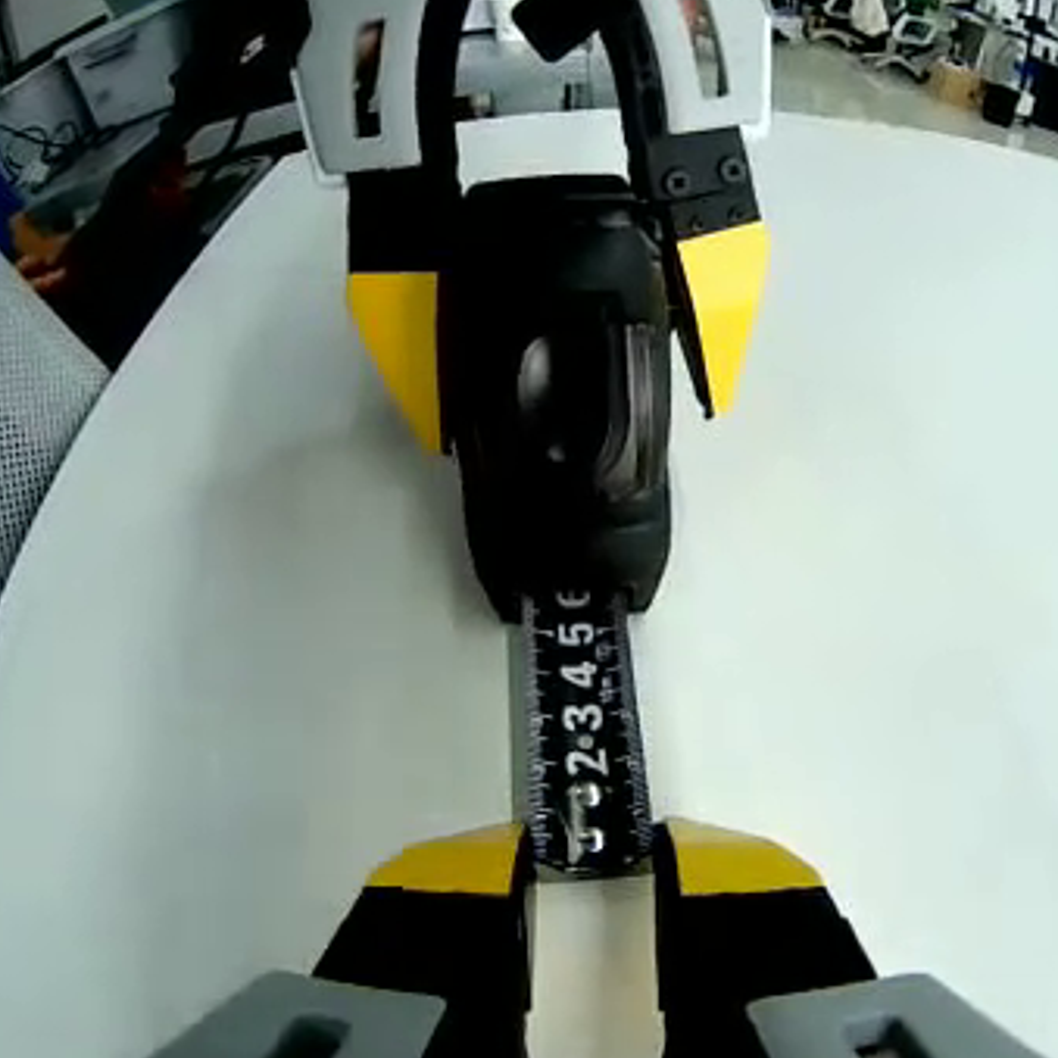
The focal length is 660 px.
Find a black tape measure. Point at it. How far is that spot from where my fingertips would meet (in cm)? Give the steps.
Where the fingertips would meet: at (597, 819), depth ≈ 12.5 cm
Black tape measure: at (585, 731), depth ≈ 12.6 cm
Forward = object depth - fingertip depth = 12.6 - 12.5 = 0.1 cm
Right of the fingertips ≈ -0.2 cm
Down from the fingertips ≈ -1.9 cm
Distance = √(forward² + right² + down²) = √(0.1² + (-0.2)² + (-1.9)²) = 1.9 cm
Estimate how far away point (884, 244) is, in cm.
28.3
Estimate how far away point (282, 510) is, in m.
0.184
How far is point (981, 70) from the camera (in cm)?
280.6
